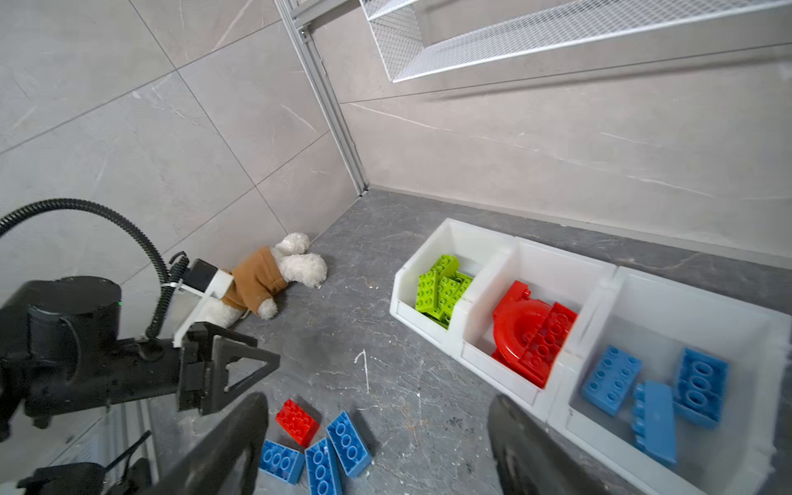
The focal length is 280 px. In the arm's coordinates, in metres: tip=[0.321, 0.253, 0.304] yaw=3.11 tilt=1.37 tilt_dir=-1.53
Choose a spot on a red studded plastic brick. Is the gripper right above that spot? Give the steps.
Red studded plastic brick: at (532, 324)
Where the gripper would land: below the picture
Offset right in the picture ≈ 0.127 m
Offset up in the picture ≈ 0.172 m
Picture right, in the arm's axes = (cos(yaw), sin(yaw)) = (cos(3.11), sin(3.11)) = (-1.000, 0.032)
Picture up, in the arm's axes = (-sin(yaw), cos(yaw)) = (-0.032, -1.000)
Move = offset right * picture right + offset up * picture up = 0.127 * (-1.000, 0.032) + 0.172 * (-0.032, -1.000) = (-0.133, -0.168) m
Target = tip + move = (0.321, 0.253) + (-0.133, -0.168) = (0.188, 0.085) m
Length of the move = sqrt((-0.133)^2 + (-0.168)^2) = 0.214 m
Lined up (within 0.02 m)? 0.214 >= 0.02, so no
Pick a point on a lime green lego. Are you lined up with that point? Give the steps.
Lime green lego: at (427, 281)
Where the gripper would land: below the picture
Offset right in the picture ≈ 0.007 m
Offset up in the picture ≈ 0.269 m
Picture right, in the arm's axes = (cos(yaw), sin(yaw)) = (cos(3.11), sin(3.11)) = (-1.000, 0.032)
Picture up, in the arm's axes = (-sin(yaw), cos(yaw)) = (-0.032, -1.000)
Move = offset right * picture right + offset up * picture up = 0.007 * (-1.000, 0.032) + 0.269 * (-0.032, -1.000) = (-0.016, -0.269) m
Target = tip + move = (0.321, 0.253) + (-0.016, -0.269) = (0.305, -0.016) m
Length of the move = sqrt((-0.016)^2 + (-0.269)^2) = 0.269 m
Lined up (within 0.02 m)? 0.269 >= 0.02, so no
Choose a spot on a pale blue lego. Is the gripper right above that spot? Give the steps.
Pale blue lego: at (342, 432)
Where the gripper would land: below the picture
Offset right in the picture ≈ -0.144 m
Offset up in the picture ≈ 0.100 m
Picture right, in the arm's axes = (cos(yaw), sin(yaw)) = (cos(3.11), sin(3.11)) = (-1.000, 0.032)
Picture up, in the arm's axes = (-sin(yaw), cos(yaw)) = (-0.032, -1.000)
Move = offset right * picture right + offset up * picture up = -0.144 * (-1.000, 0.032) + 0.100 * (-0.032, -1.000) = (0.141, -0.105) m
Target = tip + move = (0.321, 0.253) + (0.141, -0.105) = (0.462, 0.148) m
Length of the move = sqrt(0.141^2 + (-0.105)^2) = 0.176 m
Lined up (within 0.02 m)? 0.176 >= 0.02, so no
